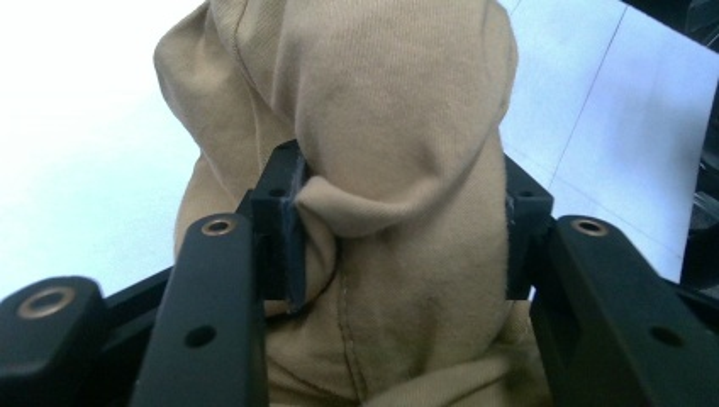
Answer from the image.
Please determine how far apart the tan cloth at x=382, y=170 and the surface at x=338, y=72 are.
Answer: 0.023 m.
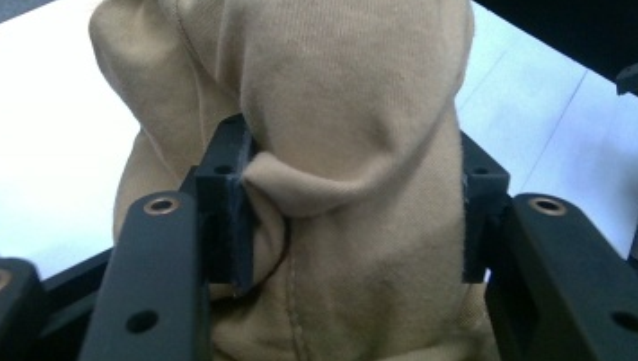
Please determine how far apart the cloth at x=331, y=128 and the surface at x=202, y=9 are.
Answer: 0.046 m.
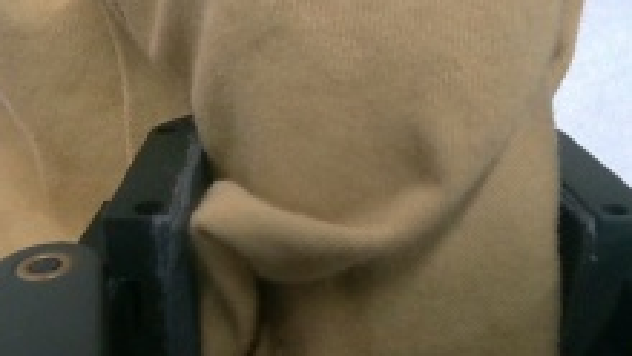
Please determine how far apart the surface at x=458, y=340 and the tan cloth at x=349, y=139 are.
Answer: 0.030 m.
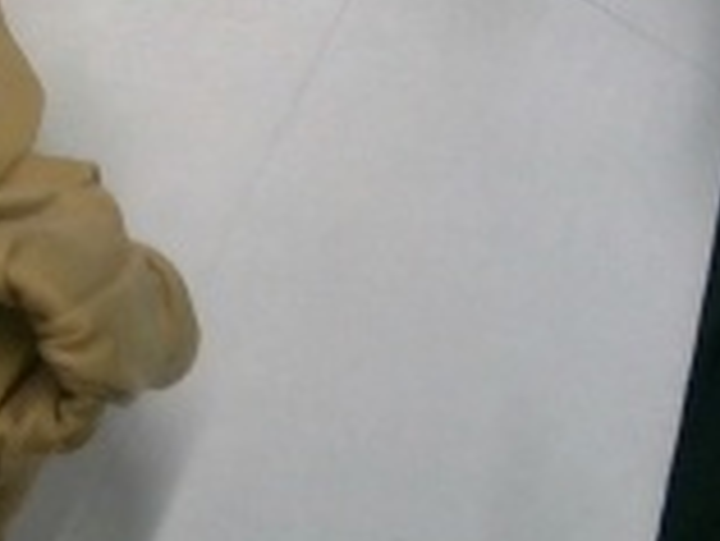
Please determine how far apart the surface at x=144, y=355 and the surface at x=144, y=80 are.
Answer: 0.106 m.
